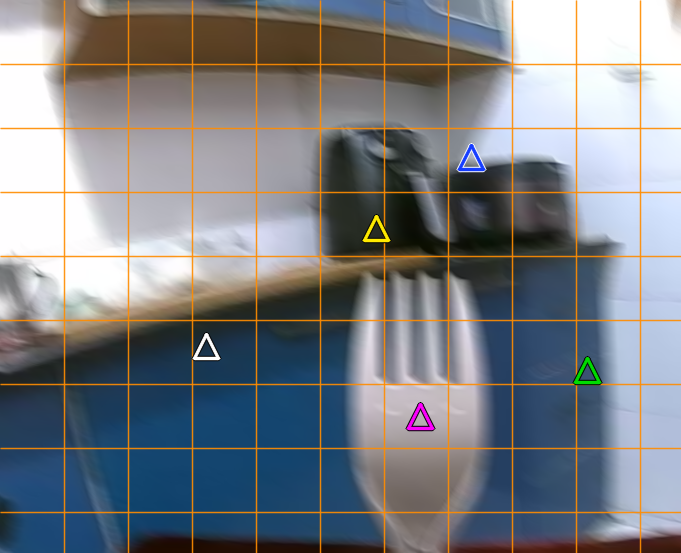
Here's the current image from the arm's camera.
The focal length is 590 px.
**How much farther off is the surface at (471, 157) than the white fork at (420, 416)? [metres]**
1.55 meters

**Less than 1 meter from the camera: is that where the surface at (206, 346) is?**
yes

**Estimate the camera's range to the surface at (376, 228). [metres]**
1.18 meters

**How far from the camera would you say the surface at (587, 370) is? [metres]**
1.32 meters

